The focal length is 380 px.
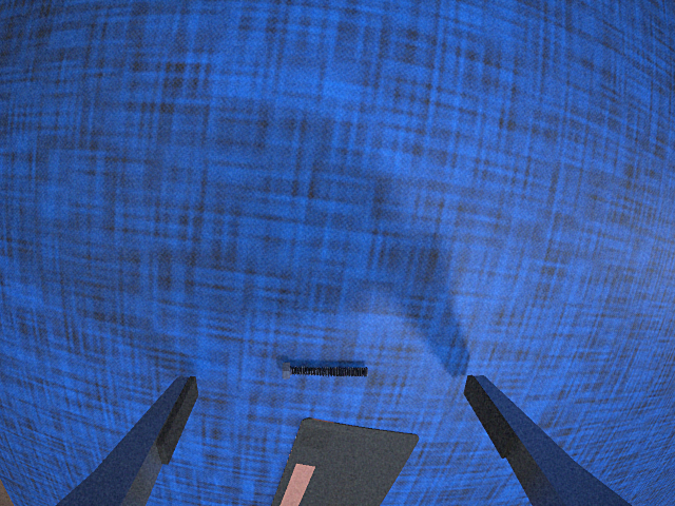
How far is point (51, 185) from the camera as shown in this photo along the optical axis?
0.113 metres

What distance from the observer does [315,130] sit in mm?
118

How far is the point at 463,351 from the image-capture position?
0.472 feet

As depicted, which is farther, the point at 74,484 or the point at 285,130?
the point at 74,484

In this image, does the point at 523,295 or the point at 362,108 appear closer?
the point at 362,108

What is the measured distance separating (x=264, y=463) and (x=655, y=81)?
0.255 metres

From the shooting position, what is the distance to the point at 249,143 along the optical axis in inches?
4.63

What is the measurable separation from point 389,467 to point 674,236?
0.185 meters

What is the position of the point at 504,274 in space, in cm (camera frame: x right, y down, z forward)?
(6.5, 0.8, 13.7)

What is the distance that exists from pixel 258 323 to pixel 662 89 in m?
0.212

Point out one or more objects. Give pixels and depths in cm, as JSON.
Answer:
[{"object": "bolt", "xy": [323, 371], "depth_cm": 13.6}, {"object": "card", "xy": [342, 465], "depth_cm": 15.4}]

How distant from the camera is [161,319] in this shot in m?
0.130

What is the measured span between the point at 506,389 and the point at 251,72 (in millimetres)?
164

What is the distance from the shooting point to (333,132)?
119mm

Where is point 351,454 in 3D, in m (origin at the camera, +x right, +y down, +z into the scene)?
(0.008, 0.090, 0.153)

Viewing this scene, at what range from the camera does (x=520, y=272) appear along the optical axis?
137 millimetres

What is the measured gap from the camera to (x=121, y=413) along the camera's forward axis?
0.141 m
